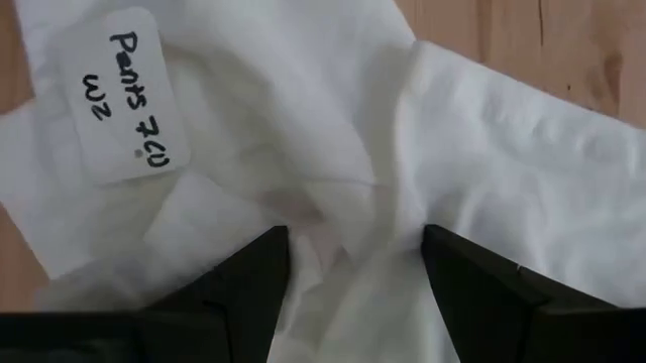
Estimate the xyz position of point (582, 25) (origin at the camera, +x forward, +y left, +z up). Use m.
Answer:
(0.110, -0.086, 0.054)

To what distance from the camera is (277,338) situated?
0.10 m

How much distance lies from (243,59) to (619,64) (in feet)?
0.41

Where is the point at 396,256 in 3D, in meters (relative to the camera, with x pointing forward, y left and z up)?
(0.104, -0.021, -0.023)

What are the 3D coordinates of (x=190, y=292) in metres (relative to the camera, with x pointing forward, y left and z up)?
(0.062, 0.027, -0.021)

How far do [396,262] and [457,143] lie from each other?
1.69 inches

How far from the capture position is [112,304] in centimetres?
10.3

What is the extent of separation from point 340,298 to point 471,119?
7.1 cm

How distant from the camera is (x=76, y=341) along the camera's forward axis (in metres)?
0.04

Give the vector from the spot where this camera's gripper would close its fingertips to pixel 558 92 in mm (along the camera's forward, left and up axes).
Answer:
(1, -68, 50)

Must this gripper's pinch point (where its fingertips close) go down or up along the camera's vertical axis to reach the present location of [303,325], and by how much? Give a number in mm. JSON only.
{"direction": "down", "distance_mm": 27}

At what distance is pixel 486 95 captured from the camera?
0.345 ft

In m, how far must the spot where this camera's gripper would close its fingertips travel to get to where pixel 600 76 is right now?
0.10

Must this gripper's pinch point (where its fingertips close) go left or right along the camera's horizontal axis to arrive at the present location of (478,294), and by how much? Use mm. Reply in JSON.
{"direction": "right", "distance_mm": 23}

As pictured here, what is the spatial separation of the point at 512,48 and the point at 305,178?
3.30 inches

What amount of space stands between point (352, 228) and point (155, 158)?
0.07 meters

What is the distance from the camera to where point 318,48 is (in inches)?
4.23

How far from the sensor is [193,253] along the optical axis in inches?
4.00

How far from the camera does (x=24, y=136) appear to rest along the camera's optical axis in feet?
0.35

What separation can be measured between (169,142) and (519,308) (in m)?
0.10

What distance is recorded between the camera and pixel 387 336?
0.10m

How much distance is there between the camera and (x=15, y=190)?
0.348 feet
